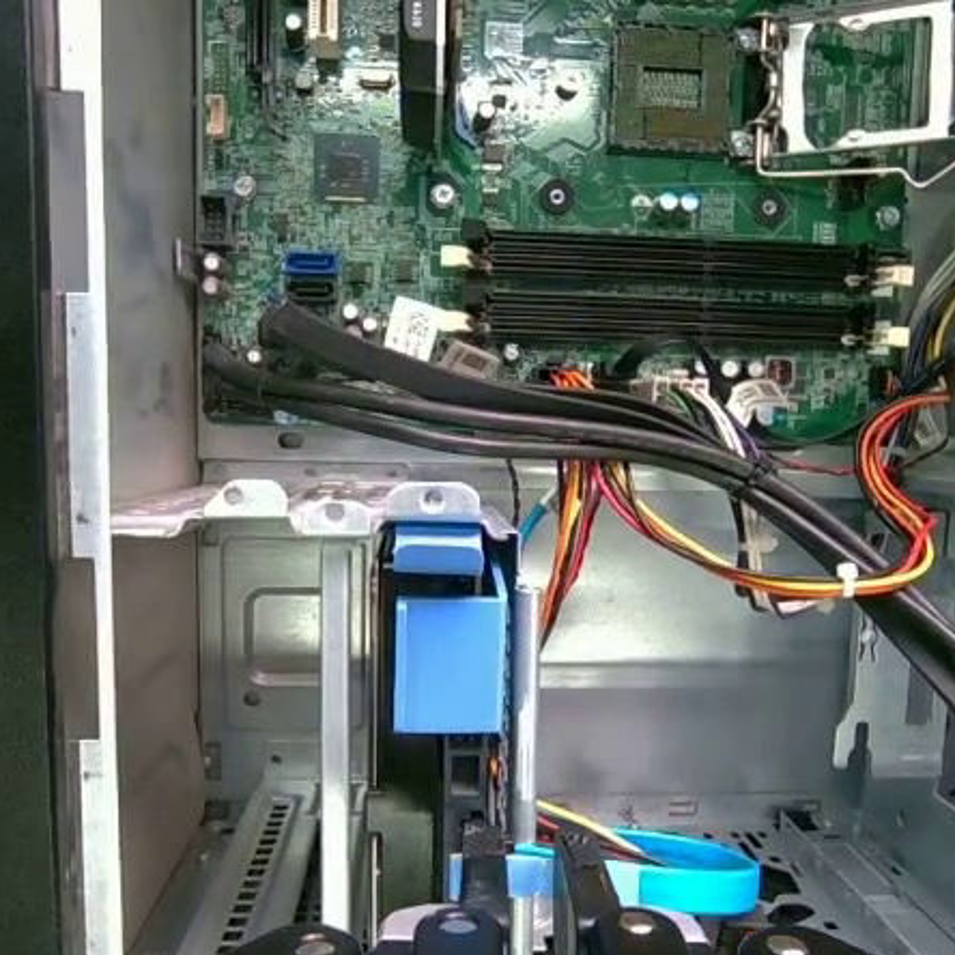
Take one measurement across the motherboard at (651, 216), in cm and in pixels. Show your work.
Actual span: about 24.3 cm
Opposite edges: (199, 208), (902, 221)
Span in pixels = sqrt((902 - 199)^2 + (221 - 208)^2) = 703 px
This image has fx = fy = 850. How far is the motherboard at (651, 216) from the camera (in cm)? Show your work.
Depth = focal length * actual span / span in pixels = 850 * 24.3 / 703 = 29.4 cm
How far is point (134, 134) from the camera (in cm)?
22.6
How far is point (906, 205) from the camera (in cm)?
31.2
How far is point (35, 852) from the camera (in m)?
0.143
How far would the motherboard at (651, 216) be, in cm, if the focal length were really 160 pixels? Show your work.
Depth = focal length * actual span / span in pixels = 160 * 24.3 / 703 = 5.5 cm
